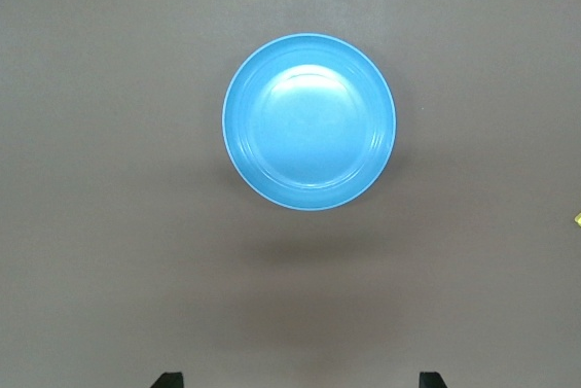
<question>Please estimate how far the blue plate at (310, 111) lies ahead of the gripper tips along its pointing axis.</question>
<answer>320 millimetres</answer>
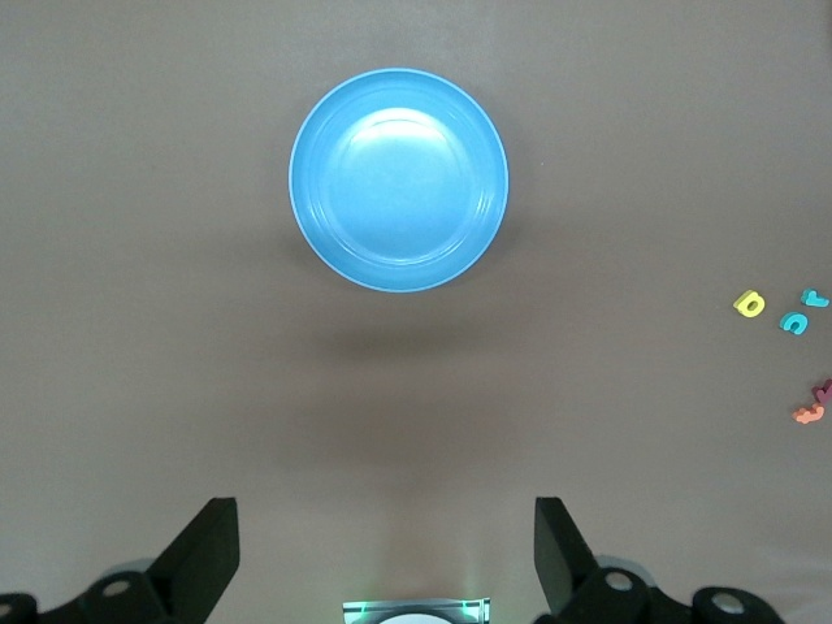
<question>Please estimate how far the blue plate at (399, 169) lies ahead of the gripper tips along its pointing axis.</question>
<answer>319 millimetres</answer>
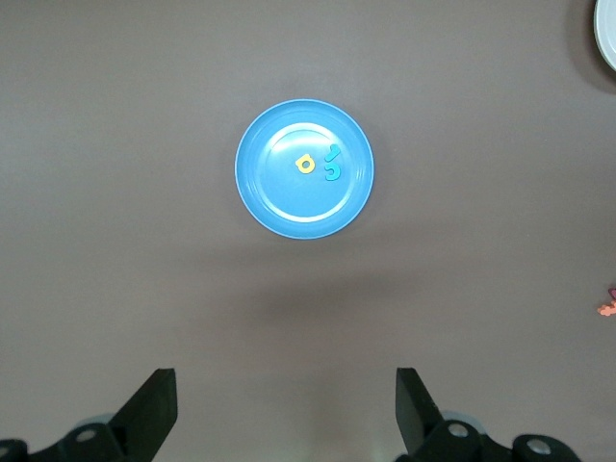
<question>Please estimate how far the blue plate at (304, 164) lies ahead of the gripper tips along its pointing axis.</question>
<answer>396 millimetres</answer>
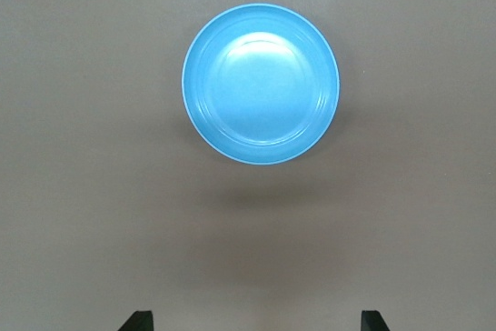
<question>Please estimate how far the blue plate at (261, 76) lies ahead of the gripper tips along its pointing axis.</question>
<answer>307 millimetres</answer>
